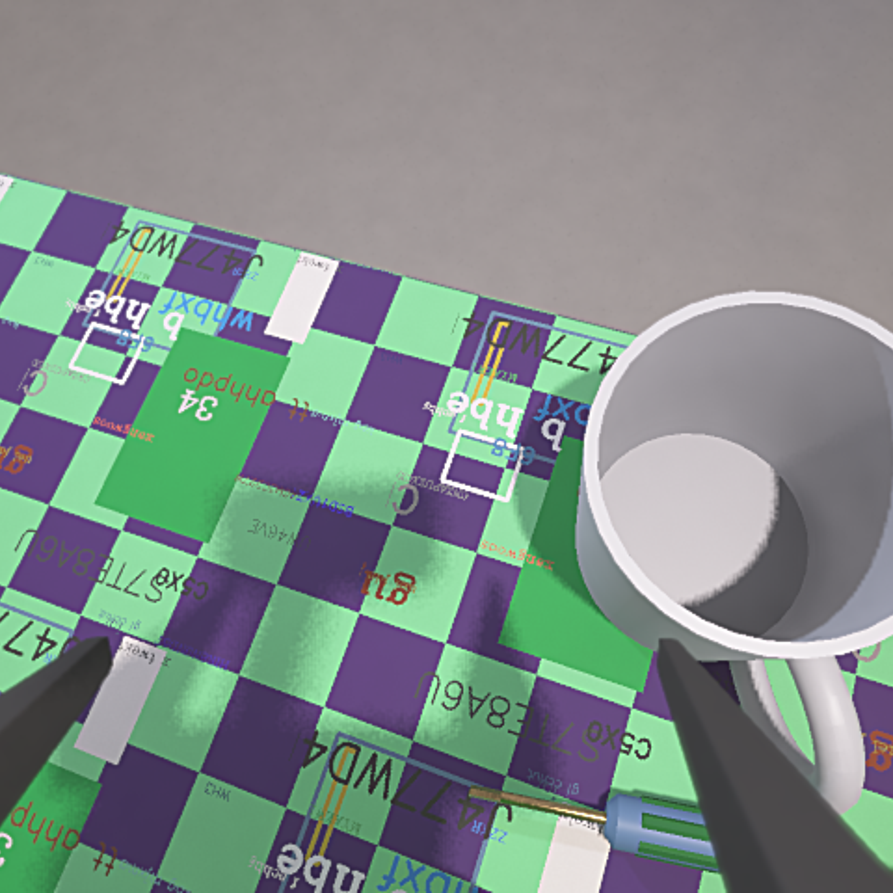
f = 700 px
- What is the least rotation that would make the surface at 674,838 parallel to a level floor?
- approximately 8°
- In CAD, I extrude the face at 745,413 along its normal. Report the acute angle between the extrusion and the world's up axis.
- approximately 90°
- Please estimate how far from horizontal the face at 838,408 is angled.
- approximately 90°
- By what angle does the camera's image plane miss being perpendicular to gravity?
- approximately 20°
